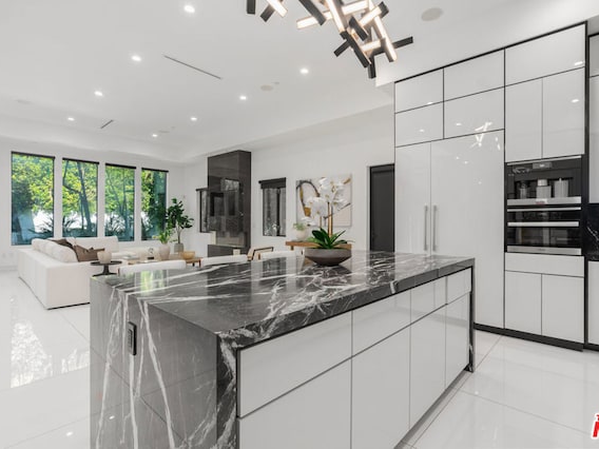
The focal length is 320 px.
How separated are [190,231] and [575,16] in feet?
32.1

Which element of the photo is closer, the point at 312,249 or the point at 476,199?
the point at 312,249

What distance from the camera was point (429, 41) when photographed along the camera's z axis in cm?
377

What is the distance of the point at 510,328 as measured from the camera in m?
3.28

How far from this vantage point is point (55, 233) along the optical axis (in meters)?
8.29

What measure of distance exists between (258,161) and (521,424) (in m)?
6.99

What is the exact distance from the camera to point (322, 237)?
207cm

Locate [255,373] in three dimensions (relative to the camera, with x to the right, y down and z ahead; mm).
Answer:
(-117, 402, 861)

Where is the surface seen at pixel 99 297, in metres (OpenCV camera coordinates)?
(-0.95, 0.35, 1.53)

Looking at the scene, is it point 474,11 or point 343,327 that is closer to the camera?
point 343,327

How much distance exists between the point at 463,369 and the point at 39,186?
990cm

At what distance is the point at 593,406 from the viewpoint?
2036mm

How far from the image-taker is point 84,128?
306 inches

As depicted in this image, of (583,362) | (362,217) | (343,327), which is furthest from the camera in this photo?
(362,217)

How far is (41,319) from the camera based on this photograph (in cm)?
390

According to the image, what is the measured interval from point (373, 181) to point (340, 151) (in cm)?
96

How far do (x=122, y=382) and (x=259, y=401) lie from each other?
751 millimetres

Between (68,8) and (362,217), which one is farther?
(362,217)

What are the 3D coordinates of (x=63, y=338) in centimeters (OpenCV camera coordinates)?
(-239, 116, 329)

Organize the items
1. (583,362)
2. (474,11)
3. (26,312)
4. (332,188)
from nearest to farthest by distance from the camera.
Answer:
1. (332,188)
2. (583,362)
3. (474,11)
4. (26,312)

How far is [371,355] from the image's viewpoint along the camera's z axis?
4.37ft

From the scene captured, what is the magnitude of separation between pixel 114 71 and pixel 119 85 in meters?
0.57

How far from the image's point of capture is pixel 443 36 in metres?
3.66
